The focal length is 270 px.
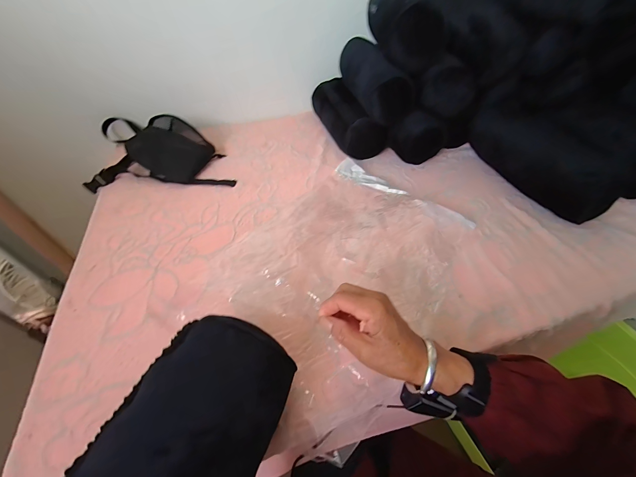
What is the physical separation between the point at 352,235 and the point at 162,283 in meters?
0.33

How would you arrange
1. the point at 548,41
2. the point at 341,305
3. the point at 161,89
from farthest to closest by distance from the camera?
the point at 161,89
the point at 548,41
the point at 341,305

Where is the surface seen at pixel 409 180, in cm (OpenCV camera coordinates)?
(21.5, -13.6, 63.2)

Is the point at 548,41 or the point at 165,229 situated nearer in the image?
the point at 165,229

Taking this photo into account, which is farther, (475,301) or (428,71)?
(428,71)

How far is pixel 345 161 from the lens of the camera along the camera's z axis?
2.014 feet

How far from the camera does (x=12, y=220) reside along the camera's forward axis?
0.80 metres

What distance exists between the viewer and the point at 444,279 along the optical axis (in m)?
0.43

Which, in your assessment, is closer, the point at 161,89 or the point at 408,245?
the point at 408,245

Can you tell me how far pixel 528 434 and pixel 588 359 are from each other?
78.8 cm

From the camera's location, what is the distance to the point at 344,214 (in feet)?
1.68

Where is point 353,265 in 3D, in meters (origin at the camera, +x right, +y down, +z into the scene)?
(0.054, 0.041, 0.406)

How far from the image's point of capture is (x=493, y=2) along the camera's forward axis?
0.55m

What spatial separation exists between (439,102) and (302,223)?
0.43 metres

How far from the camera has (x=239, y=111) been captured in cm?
102.6

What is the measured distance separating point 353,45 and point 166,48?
0.61m

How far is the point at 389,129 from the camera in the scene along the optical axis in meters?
0.62

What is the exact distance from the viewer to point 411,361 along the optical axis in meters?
0.26

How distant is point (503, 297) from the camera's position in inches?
16.77

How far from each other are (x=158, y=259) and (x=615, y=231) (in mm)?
855

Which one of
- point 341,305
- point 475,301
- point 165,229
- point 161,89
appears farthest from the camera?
point 161,89

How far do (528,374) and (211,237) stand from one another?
1.627 ft

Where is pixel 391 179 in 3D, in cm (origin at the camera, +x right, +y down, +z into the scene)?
(17.4, -13.8, 63.6)
